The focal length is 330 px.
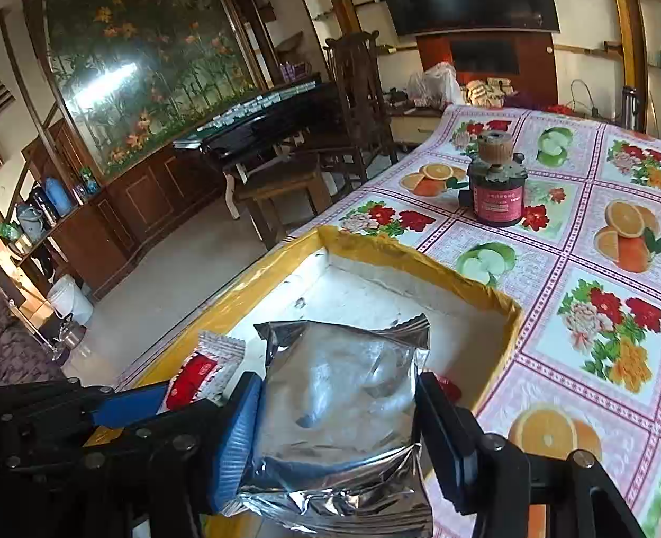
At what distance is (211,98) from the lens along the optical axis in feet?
8.358

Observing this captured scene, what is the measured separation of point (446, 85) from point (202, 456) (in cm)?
226.3

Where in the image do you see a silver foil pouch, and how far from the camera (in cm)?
(342, 412), 10.0 cm

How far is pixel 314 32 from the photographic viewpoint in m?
2.405

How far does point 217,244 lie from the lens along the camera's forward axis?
6.815 feet

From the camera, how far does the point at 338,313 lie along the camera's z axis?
25.9 centimetres

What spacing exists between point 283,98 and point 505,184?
1.592 m

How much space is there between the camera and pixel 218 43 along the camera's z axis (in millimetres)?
2371

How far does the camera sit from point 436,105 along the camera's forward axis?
6.439 feet

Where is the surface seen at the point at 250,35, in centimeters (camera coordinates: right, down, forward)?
(-78.8, -229.5, 253.2)

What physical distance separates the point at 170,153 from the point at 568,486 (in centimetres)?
291.1

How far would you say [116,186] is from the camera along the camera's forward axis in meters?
2.150

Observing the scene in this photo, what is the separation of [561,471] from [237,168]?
1.875m

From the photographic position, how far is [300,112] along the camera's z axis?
158.1 centimetres

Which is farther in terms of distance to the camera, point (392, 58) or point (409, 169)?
point (392, 58)

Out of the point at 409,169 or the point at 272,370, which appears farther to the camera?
the point at 409,169

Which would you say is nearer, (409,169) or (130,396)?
(130,396)

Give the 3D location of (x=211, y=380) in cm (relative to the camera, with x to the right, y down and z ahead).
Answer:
(-6.2, 5.7, 15.5)
